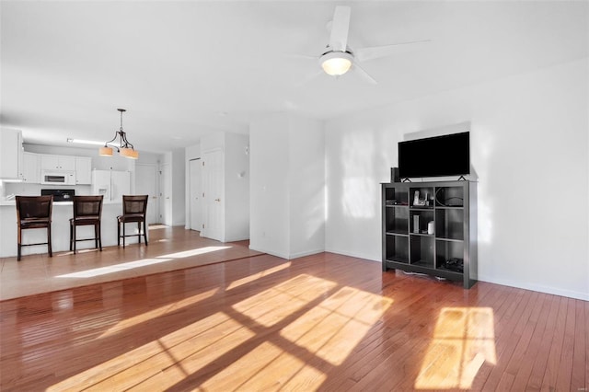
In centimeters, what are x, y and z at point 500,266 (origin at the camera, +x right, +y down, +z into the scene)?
(263, 90, 365)

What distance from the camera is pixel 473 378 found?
181 cm

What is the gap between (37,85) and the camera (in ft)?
12.6

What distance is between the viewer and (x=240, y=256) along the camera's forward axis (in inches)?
206

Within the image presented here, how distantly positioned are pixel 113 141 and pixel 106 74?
524 centimetres

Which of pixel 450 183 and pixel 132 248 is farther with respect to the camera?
pixel 132 248

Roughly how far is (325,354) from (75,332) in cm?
212

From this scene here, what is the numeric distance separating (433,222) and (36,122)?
25.4ft

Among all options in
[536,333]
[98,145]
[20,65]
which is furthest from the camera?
[98,145]

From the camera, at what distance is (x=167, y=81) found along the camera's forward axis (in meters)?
3.74

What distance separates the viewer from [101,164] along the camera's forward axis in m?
9.21

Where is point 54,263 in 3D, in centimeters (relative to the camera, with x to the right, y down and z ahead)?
(-392, 111, 467)

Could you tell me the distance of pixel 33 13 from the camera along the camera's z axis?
2.29 m

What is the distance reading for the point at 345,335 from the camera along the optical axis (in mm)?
2361

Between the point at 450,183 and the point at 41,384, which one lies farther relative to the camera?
the point at 450,183

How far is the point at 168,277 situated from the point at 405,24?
160 inches

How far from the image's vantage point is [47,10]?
2.26m

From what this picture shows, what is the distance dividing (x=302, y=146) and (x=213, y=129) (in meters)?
2.52

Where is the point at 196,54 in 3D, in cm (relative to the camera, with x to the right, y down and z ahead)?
(-103, -148, 299)

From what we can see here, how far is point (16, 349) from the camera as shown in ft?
7.14

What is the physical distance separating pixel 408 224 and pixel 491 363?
8.25 ft

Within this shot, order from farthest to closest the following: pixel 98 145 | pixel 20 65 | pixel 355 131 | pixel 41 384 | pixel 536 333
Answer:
pixel 98 145 > pixel 355 131 > pixel 20 65 > pixel 536 333 > pixel 41 384
